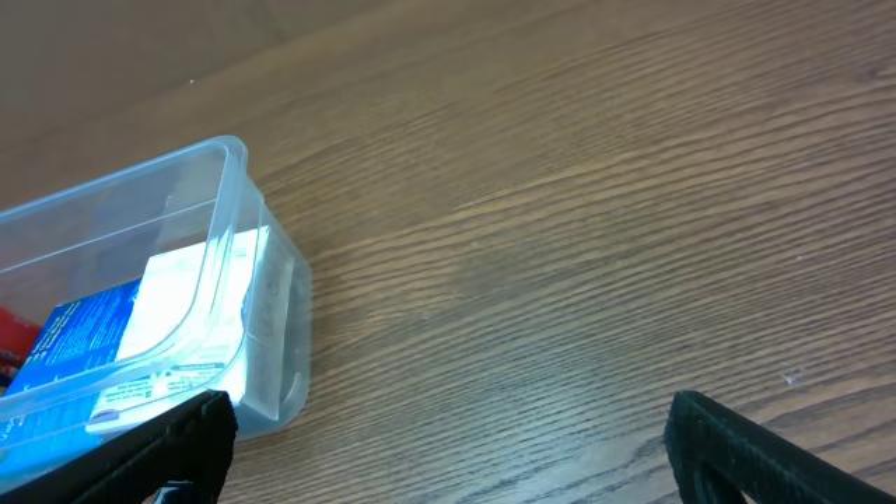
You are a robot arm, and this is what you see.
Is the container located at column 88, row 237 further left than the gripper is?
Yes.
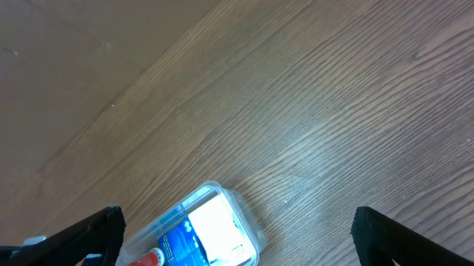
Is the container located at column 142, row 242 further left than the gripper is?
Yes.
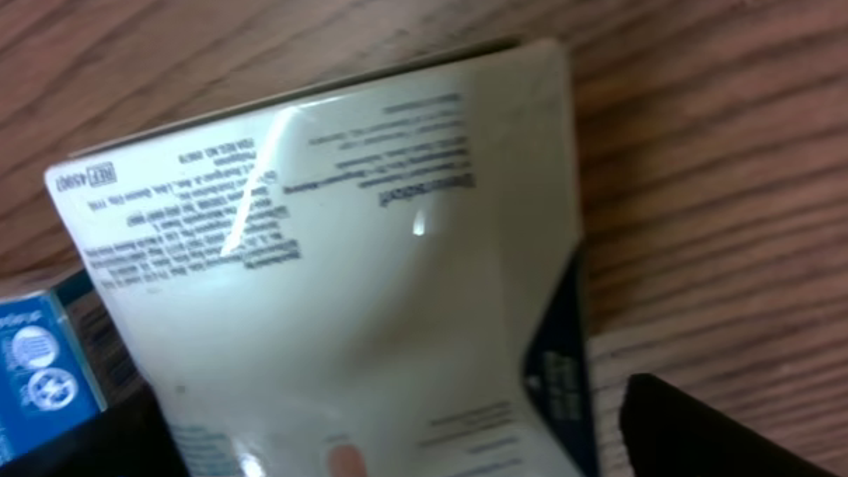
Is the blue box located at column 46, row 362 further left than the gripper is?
Yes.
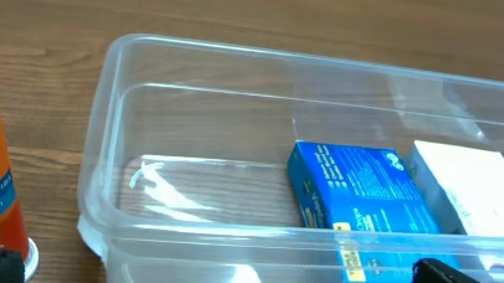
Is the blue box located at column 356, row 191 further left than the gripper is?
No.
